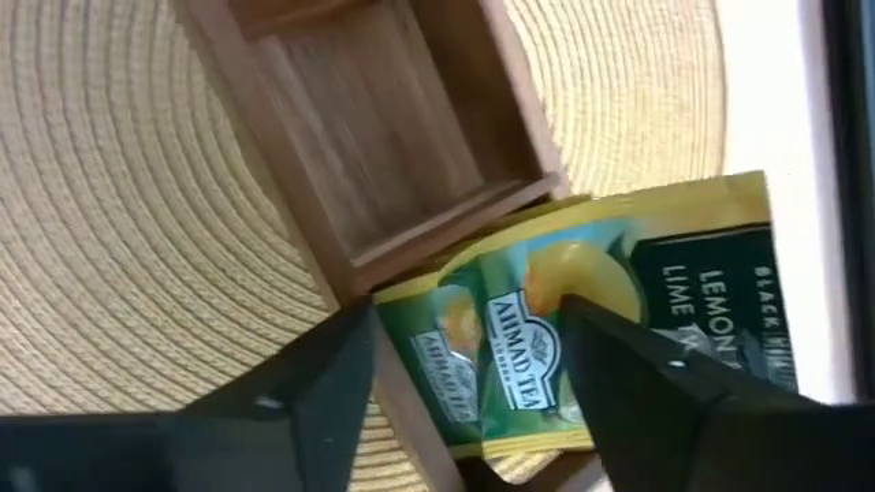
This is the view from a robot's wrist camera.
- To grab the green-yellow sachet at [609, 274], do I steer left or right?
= right
